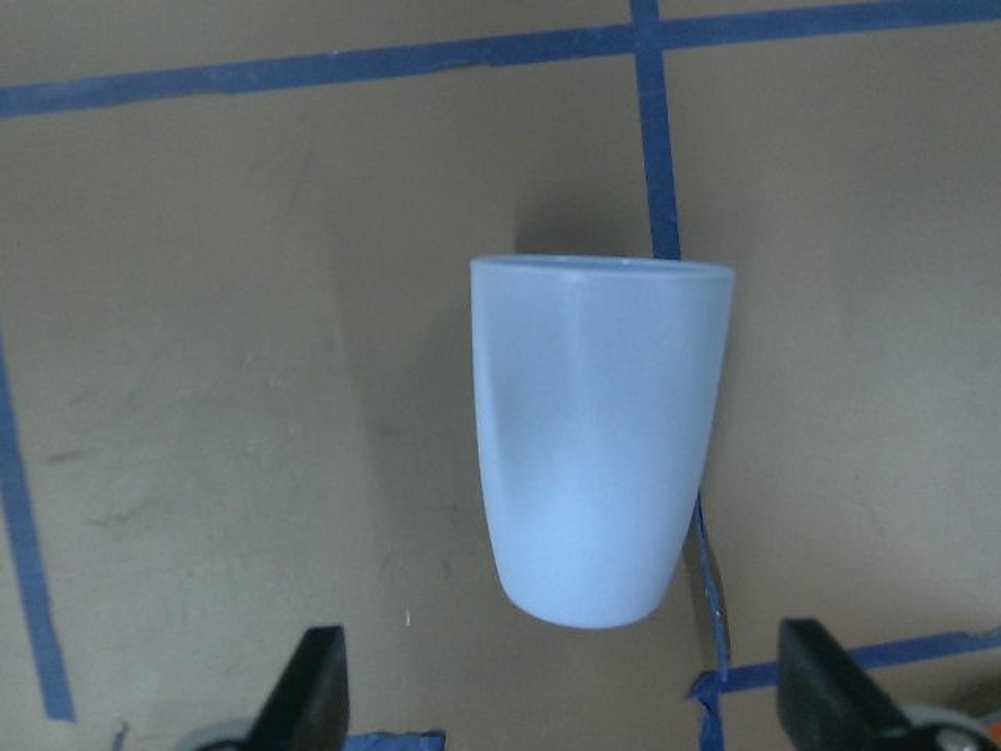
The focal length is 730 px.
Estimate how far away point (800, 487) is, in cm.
27.3
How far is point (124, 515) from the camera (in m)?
0.256
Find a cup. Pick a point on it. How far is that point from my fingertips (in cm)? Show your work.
Where the fingertips would meet: pixel (557, 640), depth ≈ 16.0 cm
Cup: pixel (599, 351), depth ≈ 19.0 cm
Forward = object depth − fingertip depth = 19.0 − 16.0 = 3.0 cm
Right of the fingertips ≈ 1.3 cm
Down from the fingertips ≈ -6.5 cm
Total distance = √(forward² + right² + down²) = √(3.0² + 1.3² + (-6.5)²) = 7.3 cm
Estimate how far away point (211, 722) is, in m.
0.267
